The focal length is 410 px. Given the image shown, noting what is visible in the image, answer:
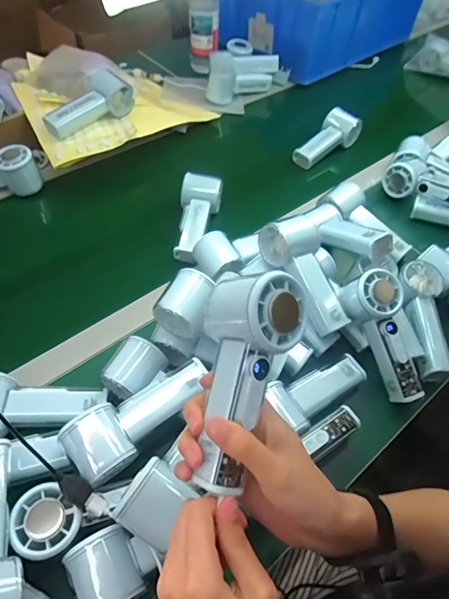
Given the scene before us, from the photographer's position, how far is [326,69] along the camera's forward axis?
1.00 meters

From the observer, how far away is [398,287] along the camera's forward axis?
0.48 meters

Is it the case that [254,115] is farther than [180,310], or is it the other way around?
[254,115]

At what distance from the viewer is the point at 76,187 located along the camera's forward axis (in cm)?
83.0

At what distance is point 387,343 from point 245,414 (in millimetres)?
268

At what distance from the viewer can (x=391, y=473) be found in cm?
105.3

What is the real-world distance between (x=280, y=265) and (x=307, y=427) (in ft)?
0.64

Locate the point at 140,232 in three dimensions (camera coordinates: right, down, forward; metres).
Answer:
(-0.190, -0.152, 0.934)

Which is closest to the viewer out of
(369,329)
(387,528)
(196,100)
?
(387,528)

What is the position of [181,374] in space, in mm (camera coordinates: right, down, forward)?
(-44, 77, 423)

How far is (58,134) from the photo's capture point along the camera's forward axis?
0.66 metres

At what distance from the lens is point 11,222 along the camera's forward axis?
779 millimetres

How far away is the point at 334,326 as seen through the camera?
1.593 ft

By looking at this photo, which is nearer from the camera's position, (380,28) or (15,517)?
(15,517)

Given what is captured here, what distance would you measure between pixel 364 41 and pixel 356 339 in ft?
2.97

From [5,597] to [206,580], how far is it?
0.16 m

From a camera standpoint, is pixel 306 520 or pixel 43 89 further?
pixel 43 89

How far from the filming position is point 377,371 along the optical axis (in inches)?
19.69

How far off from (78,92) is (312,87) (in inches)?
22.54

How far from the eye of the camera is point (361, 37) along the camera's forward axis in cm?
102.8

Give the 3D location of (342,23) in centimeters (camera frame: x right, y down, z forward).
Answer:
(27.0, -63.2, 93.8)

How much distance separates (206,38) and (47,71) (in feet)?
1.19

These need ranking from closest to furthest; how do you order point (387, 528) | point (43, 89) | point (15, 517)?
point (387, 528) < point (15, 517) < point (43, 89)
